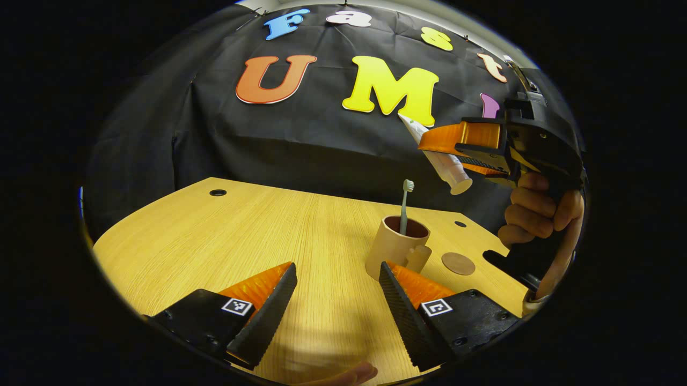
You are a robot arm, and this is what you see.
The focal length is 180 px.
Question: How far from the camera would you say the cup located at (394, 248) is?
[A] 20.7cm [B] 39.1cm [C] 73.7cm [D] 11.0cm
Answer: [A] 20.7cm

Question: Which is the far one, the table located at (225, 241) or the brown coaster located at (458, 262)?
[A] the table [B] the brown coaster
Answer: [B] the brown coaster

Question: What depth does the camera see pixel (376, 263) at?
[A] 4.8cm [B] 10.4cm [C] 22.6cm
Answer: [C] 22.6cm

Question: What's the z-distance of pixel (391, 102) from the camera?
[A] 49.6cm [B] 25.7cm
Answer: [A] 49.6cm

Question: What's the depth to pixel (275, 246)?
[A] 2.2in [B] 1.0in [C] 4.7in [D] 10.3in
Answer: [D] 10.3in

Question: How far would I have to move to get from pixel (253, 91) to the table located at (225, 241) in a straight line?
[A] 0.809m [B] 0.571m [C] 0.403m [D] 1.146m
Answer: [B] 0.571m

